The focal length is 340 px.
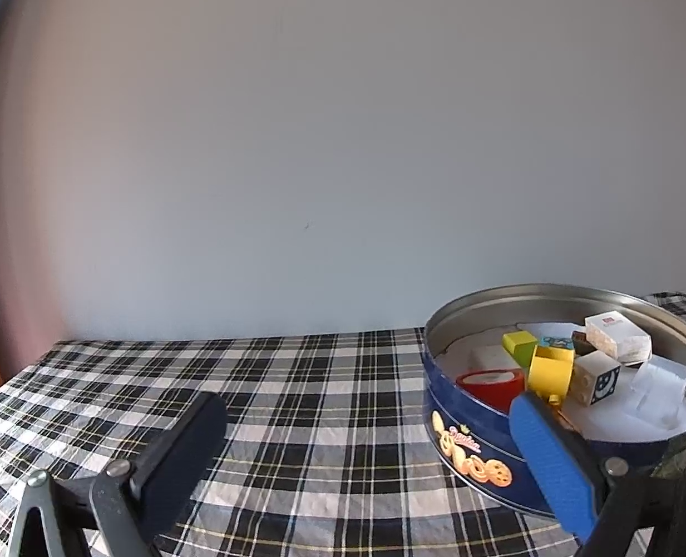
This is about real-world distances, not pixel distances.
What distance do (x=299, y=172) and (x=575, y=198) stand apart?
0.360 meters

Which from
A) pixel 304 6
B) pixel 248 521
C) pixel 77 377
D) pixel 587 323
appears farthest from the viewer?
pixel 77 377

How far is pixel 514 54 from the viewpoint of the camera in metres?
0.323

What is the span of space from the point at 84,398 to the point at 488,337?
0.486m

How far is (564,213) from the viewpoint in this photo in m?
0.379

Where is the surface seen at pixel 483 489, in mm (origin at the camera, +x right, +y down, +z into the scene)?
(87, 133, 173)

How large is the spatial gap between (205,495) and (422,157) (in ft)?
1.317

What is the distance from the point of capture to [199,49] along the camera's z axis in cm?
35.9

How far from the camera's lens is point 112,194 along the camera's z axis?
16.66 inches

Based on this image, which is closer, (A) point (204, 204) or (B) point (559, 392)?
(B) point (559, 392)

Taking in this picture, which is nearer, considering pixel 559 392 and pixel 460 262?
pixel 559 392

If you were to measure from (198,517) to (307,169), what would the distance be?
1.214 feet

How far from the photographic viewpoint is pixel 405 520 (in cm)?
16.6

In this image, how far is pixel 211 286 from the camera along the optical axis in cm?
44.5

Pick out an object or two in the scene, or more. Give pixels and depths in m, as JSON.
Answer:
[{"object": "red tape roll", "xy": [490, 386], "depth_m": 0.218}, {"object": "plaid tablecloth", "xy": [294, 418], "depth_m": 0.279}, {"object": "round blue cookie tin", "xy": [467, 452], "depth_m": 0.181}, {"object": "yellow face block", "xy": [551, 372], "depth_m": 0.209}, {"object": "white moon block", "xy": [598, 383], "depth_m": 0.221}, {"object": "white box", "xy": [617, 336], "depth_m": 0.240}]

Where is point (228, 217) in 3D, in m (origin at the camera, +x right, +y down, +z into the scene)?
(-0.147, -0.079, 0.420)

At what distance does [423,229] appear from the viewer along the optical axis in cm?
40.6

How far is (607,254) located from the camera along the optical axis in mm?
384
